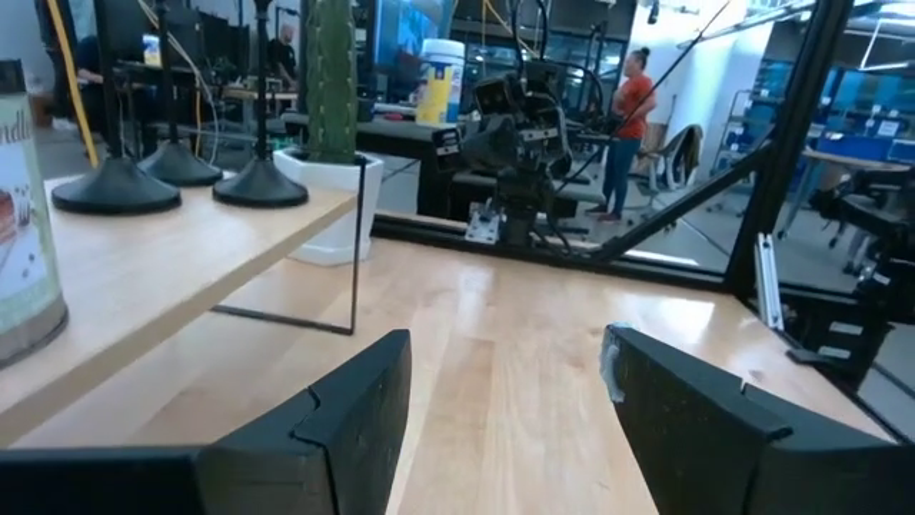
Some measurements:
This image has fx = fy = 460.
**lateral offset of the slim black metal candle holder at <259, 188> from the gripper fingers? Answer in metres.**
0.157 m to the left

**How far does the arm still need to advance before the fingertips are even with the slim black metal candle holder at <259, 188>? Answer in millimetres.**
236 mm

